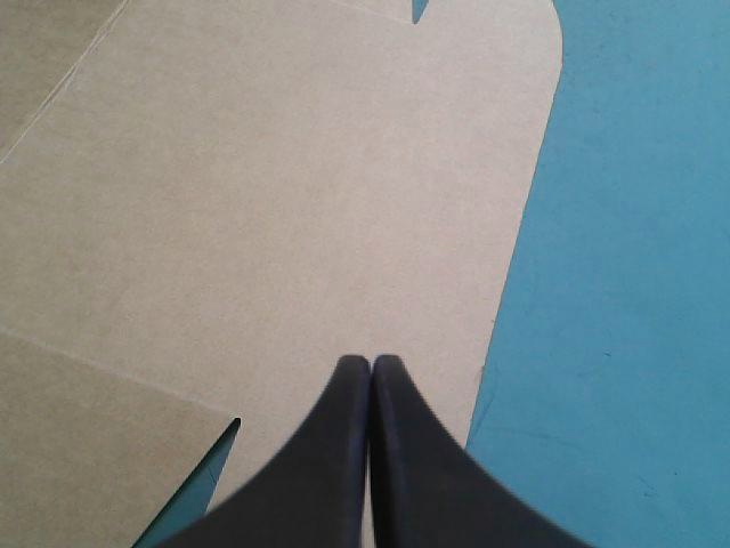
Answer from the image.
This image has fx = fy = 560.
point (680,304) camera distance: 12 in.
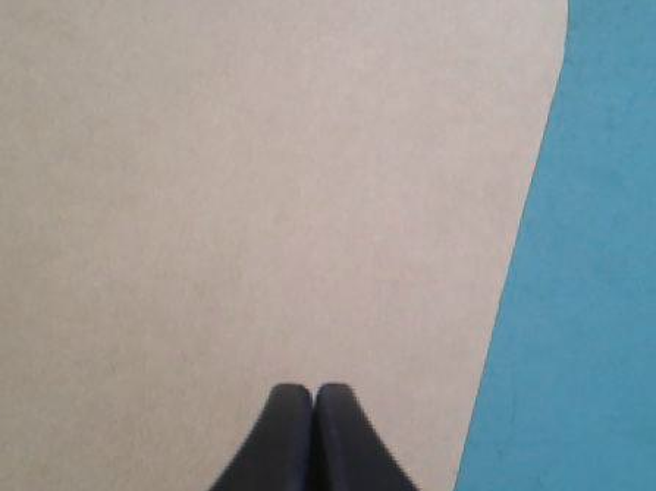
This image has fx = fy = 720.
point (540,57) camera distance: 13 in.
